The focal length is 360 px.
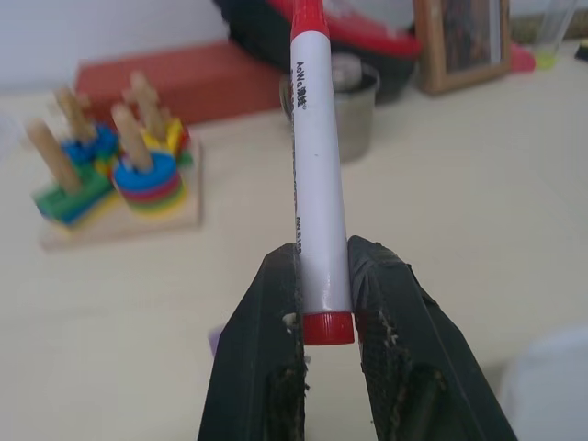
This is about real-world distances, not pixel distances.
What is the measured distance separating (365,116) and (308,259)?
10.64 inches

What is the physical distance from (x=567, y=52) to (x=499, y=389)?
55.9 cm

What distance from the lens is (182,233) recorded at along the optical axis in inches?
12.07

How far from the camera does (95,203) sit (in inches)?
12.44

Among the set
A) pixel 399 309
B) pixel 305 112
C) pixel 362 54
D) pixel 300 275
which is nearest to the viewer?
pixel 399 309

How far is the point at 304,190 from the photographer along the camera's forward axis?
0.350 feet

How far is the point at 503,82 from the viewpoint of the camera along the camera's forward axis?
47.2cm

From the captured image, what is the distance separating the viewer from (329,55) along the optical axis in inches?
4.98

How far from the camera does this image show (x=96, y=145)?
33.4cm

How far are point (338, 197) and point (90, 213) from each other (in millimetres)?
284

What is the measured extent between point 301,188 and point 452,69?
41.3cm

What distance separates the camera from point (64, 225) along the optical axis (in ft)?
1.006

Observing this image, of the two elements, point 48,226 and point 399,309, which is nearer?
point 399,309

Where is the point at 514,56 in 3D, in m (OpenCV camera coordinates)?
(0.288, -0.218, 0.466)

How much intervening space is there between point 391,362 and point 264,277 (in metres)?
0.030

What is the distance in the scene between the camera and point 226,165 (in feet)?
1.229

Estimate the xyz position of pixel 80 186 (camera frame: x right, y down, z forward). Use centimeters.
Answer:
(-18.1, -3.1, 30.5)

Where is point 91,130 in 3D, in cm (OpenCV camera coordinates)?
(-19.1, -8.8, 33.9)

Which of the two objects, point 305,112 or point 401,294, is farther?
point 305,112

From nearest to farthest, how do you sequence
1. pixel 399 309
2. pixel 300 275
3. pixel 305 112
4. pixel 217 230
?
pixel 399 309, pixel 300 275, pixel 305 112, pixel 217 230

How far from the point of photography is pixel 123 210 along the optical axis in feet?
1.032

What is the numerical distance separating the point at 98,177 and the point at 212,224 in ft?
0.365

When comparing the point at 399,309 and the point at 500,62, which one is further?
the point at 500,62
